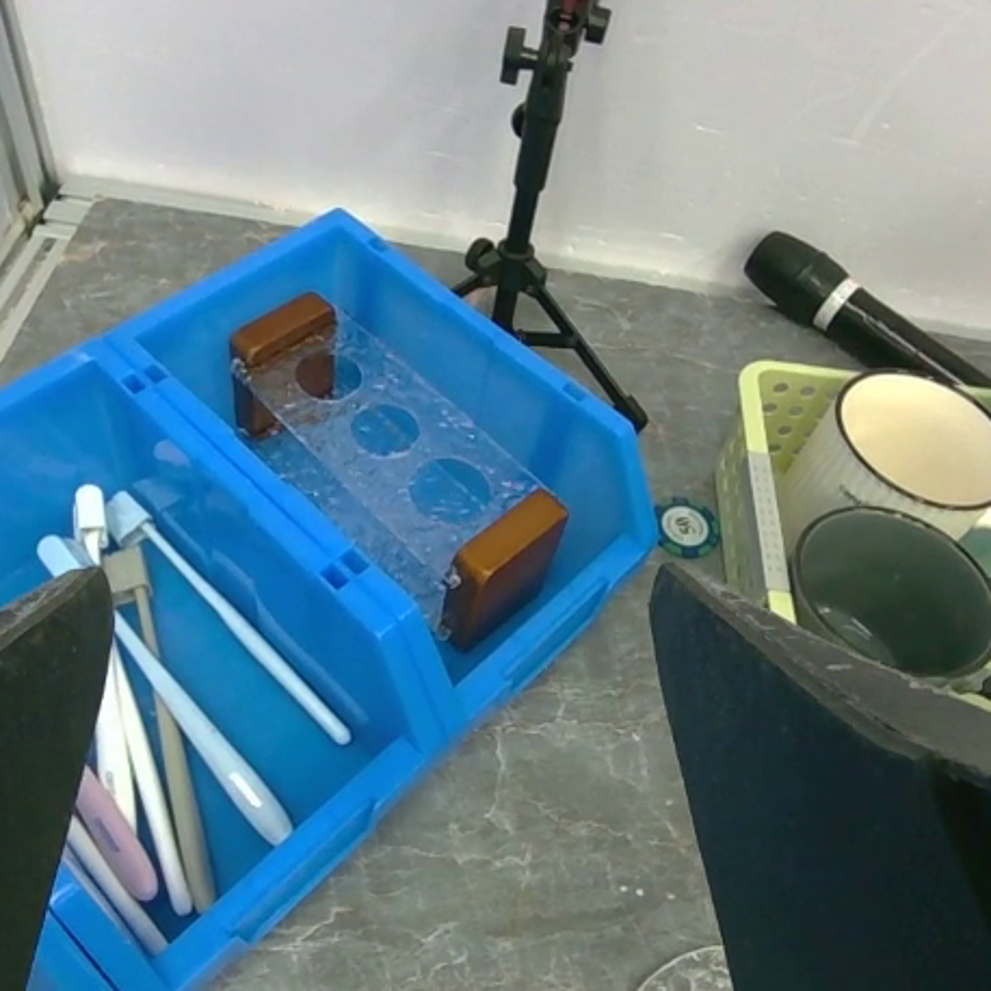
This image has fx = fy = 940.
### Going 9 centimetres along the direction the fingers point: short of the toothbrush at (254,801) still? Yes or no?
No

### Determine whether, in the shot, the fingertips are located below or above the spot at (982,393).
Below

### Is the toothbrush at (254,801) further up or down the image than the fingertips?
Down

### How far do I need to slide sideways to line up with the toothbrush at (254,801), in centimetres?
Left 5.8 centimetres

